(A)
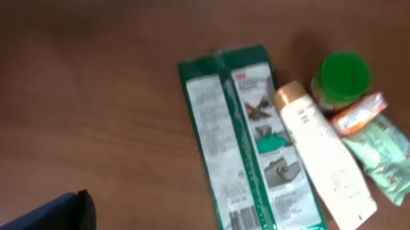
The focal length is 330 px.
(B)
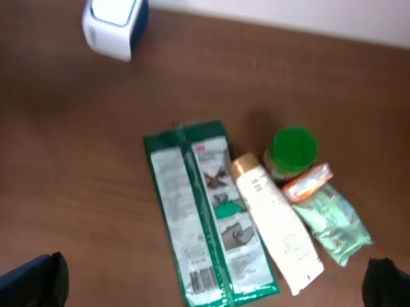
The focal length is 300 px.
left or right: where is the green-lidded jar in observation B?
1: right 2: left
1: right
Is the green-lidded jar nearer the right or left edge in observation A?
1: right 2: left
1: right
